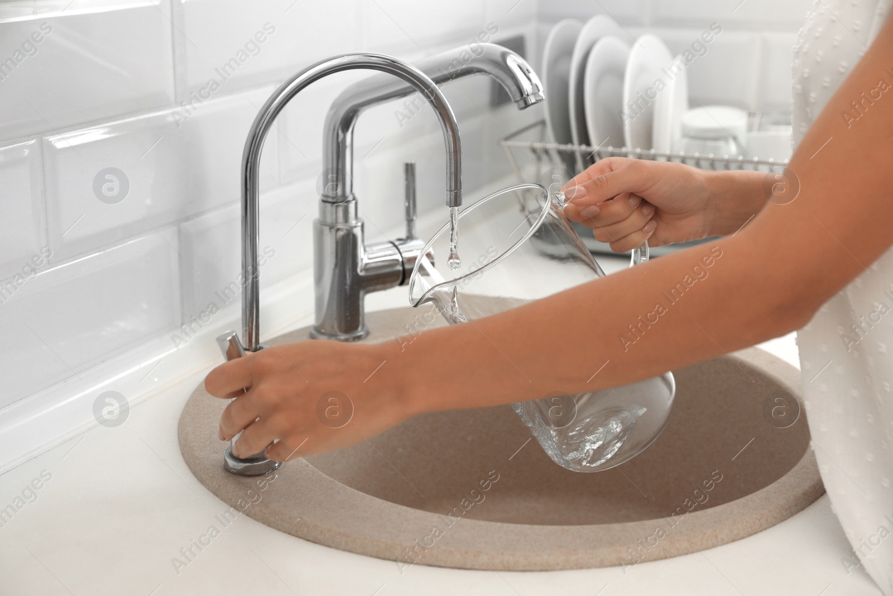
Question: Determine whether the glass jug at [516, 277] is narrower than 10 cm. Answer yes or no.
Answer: No

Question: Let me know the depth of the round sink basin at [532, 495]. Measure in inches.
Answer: 48.6 in

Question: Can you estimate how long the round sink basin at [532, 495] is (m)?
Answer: 0.533 m

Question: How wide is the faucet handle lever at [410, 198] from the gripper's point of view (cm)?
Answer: 1.0 cm

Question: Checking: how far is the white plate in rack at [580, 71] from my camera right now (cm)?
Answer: 144.0 cm

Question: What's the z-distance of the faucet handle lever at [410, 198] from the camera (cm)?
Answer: 122.5 cm

